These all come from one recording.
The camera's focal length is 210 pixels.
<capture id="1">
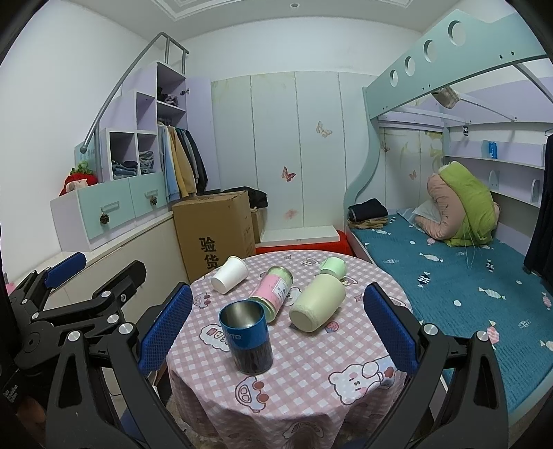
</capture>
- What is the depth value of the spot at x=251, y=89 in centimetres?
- 161.3 cm
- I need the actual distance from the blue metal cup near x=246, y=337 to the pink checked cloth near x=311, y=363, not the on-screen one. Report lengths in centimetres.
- 12.7 cm
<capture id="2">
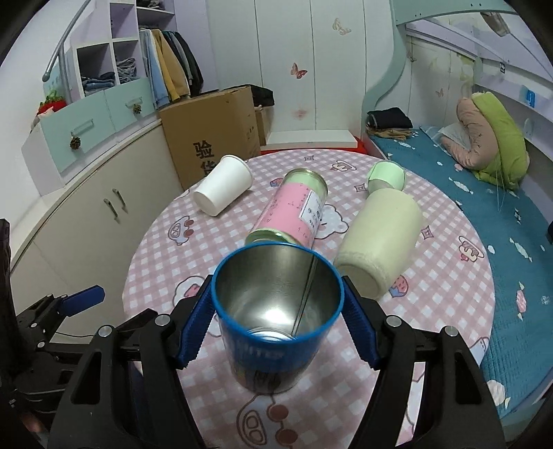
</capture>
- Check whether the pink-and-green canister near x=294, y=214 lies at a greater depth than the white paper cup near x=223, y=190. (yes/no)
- No
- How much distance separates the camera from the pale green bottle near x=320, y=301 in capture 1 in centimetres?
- 35.5 cm
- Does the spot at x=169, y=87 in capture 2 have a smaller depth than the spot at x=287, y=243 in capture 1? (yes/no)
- Yes
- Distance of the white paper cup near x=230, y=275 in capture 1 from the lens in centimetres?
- 51.4 cm
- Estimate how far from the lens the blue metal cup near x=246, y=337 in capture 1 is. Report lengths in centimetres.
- 24.8 cm
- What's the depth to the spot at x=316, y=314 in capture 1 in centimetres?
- 33.8 cm
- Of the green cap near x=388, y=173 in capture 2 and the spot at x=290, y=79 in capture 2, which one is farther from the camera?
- The spot at x=290, y=79 in capture 2
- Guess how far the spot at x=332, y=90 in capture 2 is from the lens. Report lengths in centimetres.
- 133.1 cm
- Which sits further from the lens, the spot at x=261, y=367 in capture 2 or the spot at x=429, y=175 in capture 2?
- The spot at x=429, y=175 in capture 2
